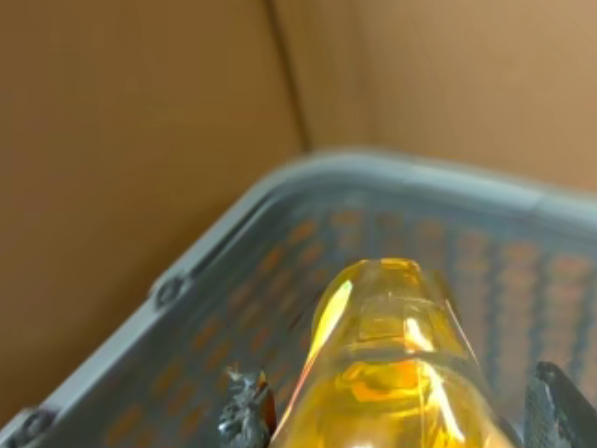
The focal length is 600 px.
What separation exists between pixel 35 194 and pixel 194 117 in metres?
0.17

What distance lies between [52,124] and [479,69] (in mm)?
395

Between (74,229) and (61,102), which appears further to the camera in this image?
(74,229)

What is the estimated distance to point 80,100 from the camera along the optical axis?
1.659 feet

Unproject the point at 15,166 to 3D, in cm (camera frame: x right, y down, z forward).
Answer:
(-20.2, -4.3, 47.5)

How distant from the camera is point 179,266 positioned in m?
0.41

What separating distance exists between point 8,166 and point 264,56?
302mm

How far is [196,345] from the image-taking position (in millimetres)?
410

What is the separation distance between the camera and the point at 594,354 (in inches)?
15.35

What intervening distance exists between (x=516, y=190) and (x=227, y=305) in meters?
0.21

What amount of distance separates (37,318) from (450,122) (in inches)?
17.53

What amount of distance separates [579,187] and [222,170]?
38.7 cm

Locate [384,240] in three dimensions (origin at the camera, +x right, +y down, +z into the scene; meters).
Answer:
(0.066, 0.013, 0.456)

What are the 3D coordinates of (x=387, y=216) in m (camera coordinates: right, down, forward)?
(0.067, -0.006, 0.438)

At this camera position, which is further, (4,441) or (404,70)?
(404,70)

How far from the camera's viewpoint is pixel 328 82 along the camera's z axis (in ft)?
2.43

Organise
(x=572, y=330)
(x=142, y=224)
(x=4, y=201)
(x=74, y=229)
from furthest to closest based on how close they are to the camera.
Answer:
(x=142, y=224) → (x=74, y=229) → (x=4, y=201) → (x=572, y=330)

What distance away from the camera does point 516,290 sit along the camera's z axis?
409mm

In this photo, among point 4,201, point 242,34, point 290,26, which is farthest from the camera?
point 290,26

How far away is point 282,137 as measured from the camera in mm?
735

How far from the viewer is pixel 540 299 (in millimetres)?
399

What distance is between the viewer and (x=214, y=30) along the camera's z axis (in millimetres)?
607

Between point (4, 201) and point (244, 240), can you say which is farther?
point (4, 201)
